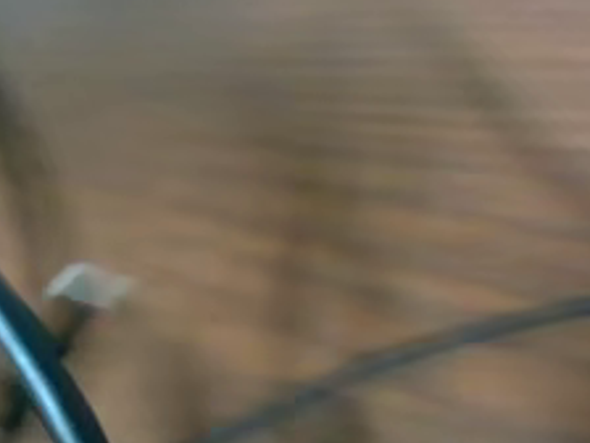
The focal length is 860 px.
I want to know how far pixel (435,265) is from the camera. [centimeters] 24.0 centimeters.
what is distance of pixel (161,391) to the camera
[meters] 0.247 meters.
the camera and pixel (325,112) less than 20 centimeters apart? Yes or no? No.
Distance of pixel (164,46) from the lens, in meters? 0.325 meters.
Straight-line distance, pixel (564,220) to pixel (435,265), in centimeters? 3.3 centimeters.
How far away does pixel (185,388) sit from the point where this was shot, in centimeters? 24.5 centimeters.
